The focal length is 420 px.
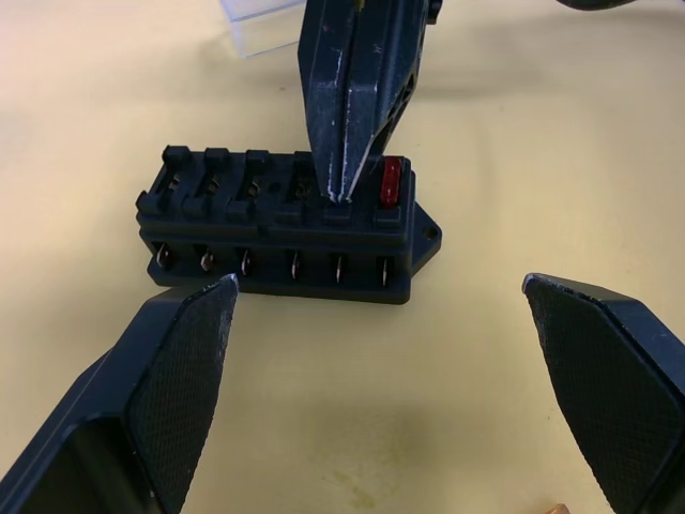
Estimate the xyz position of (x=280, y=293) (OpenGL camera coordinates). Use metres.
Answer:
(-0.021, -0.013, -0.145)

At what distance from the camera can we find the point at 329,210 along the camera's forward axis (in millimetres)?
128

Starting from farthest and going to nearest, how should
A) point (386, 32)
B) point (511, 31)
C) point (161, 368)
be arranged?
point (511, 31), point (386, 32), point (161, 368)

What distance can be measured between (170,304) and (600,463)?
0.080 meters

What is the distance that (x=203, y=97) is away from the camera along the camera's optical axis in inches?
8.75

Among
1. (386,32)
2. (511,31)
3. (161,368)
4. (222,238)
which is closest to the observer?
(161,368)

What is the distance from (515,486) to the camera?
0.352ft

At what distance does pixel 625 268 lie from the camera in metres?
0.139

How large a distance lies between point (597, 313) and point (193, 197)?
11.8cm

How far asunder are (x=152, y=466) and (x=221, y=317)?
0.034 meters

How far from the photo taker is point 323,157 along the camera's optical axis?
0.114m

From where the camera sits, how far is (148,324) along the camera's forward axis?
0.229ft

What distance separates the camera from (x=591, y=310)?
73 millimetres

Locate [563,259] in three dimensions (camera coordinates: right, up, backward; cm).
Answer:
(7.6, -0.2, -14.4)

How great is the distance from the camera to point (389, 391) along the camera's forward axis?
0.412 ft

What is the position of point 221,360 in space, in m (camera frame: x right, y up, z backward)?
(-0.026, -0.022, -0.089)

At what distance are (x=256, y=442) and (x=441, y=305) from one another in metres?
0.071

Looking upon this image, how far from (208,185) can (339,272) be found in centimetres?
5.5

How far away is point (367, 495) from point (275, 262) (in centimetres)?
7.4

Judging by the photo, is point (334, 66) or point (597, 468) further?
point (334, 66)

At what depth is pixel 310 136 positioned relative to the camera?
115 mm

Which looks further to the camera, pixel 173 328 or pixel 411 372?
pixel 411 372
